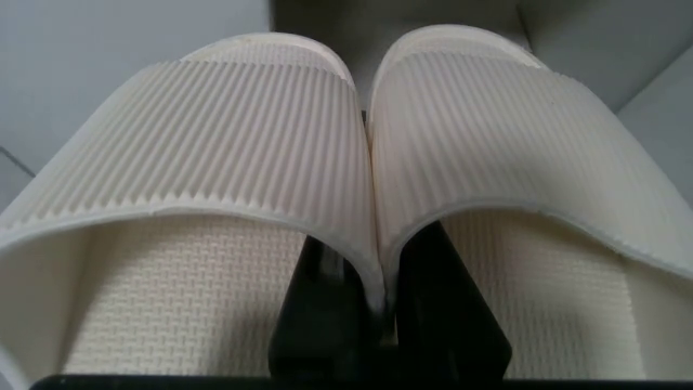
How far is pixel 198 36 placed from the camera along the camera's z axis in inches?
8.26

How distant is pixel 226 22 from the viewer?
203 mm

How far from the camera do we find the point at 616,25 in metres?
0.250

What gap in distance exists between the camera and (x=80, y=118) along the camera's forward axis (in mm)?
271

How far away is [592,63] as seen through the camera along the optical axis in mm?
277

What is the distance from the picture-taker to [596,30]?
0.263 m
